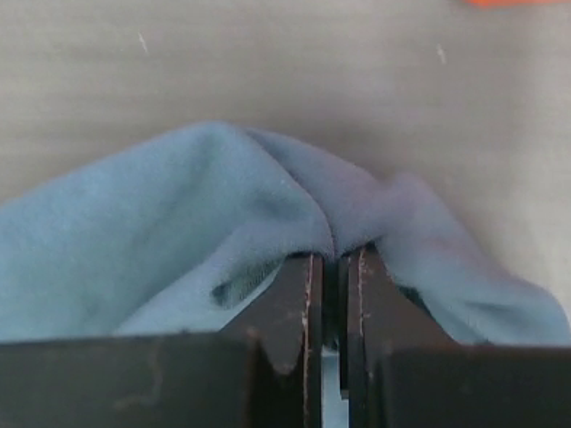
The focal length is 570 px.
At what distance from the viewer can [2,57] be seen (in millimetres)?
318

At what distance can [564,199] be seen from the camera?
0.861 ft

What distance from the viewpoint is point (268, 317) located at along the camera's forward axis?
94 millimetres

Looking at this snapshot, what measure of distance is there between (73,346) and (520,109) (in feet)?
0.87

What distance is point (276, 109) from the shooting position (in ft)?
0.95

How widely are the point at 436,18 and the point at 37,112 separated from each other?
0.705 feet

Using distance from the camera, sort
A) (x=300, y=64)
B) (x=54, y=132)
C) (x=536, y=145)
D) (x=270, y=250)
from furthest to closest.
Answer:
1. (x=54, y=132)
2. (x=300, y=64)
3. (x=536, y=145)
4. (x=270, y=250)

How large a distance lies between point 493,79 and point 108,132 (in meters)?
0.20

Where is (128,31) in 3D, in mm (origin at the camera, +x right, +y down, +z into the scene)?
(-81, -95, 302)

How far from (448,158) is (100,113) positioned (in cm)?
18.2

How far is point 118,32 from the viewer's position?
303mm

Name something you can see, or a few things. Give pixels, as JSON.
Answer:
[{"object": "cloth", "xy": [102, 261]}]

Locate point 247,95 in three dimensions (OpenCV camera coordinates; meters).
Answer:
(-0.019, -0.061, 0.291)

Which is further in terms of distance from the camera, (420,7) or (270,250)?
(420,7)

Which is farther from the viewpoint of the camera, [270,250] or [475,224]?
[475,224]

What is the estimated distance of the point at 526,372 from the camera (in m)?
0.03

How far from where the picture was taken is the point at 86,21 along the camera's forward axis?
0.31 m

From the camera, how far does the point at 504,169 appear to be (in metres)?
0.27
